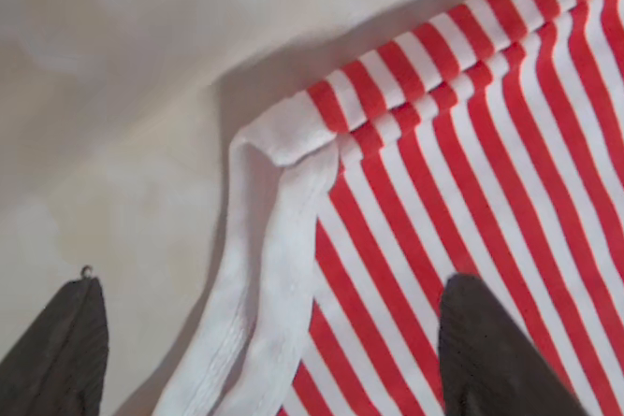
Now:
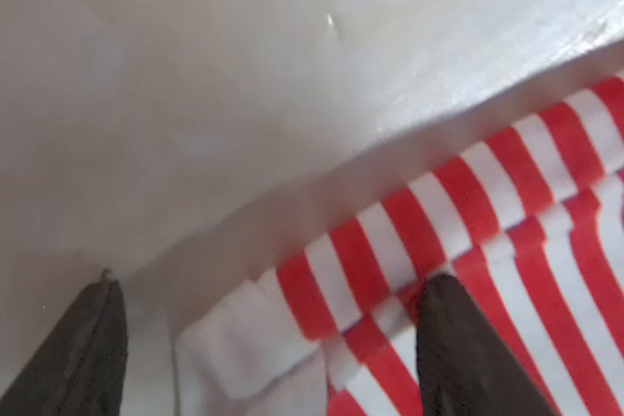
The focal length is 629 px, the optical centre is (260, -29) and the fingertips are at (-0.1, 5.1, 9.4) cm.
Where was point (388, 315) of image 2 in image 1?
[384, 125]
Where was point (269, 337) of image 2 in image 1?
[303, 126]
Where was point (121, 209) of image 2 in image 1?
[193, 41]
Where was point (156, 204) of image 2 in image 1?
[218, 39]
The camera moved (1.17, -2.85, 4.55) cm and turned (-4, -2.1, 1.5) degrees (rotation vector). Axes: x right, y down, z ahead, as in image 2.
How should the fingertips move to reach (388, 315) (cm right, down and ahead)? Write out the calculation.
Match in image 1: (384, 125)
Lens distortion: small
With the camera's turn undone = (384, 125) rotated by (4, 2.1, -1.5) degrees = (410, 77)
Parallax in y = 77 − 315 = -238 px
Pixels from centre = 77 − (-29) = 106 px
Depth = (focal length × move down − pixels from centre × move ahead) ÷ parallax = (629 × (-2.85) − 106 × 4.55) ÷ (-238) = (-1792.65 − 482.3) ÷ (-238) = -2274.95 ÷ (-238) = 9.6 cm
Right of the camera ≈ 1.9 cm
Down from the camera ≈ 4.9 cm
From the fingertips = (right, down, depth) − fingertips = (1.9, 4.9, 9.6) − (-0.1, 5.1, 9.4) = (2.0, -0.2, 0.2) cm
Between the fingers? maybe
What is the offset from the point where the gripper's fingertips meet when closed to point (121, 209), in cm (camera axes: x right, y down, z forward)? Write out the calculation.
Match in image 1: (193, 41)
Lens distortion: small
With the camera's turn undone = (193, 41) rotated by (4, 2.1, -1.5) degrees = (218, -2)
Parallax in y = -2 − 209 = -211 px
Pixels from centre = -2 − (-29) = 27 px
Depth = (focal length × move down − pixels from centre × move ahead) ÷ parallax = (629 × (-2.85) − 27 × 4.55) ÷ (-211) = (-1792.65 − 122.85) ÷ (-211) = -1915.5 ÷ (-211) = 9.1 cm
Right of the camera ≈ -2.0 cm
Down from the camera ≈ 3.2 cm
From the fingertips = (right, down, depth) − fingertips = (-2.0, 3.2, 9.1) − (-0.1, 5.1, 9.4) = (-1.9, -1.9, -0.3) cm
Between the fingers? no
